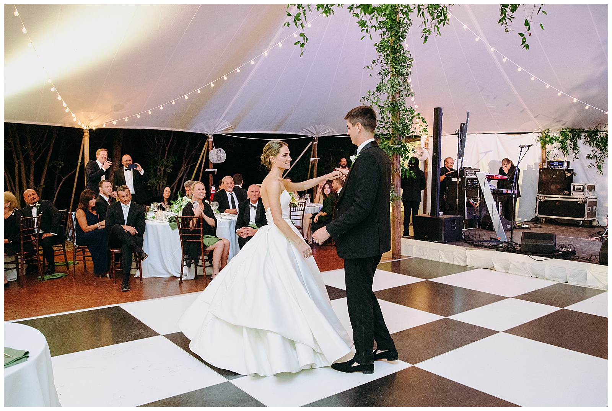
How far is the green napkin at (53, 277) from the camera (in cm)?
596.1
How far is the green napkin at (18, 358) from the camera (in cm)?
167.1
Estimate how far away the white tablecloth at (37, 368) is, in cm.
173.8
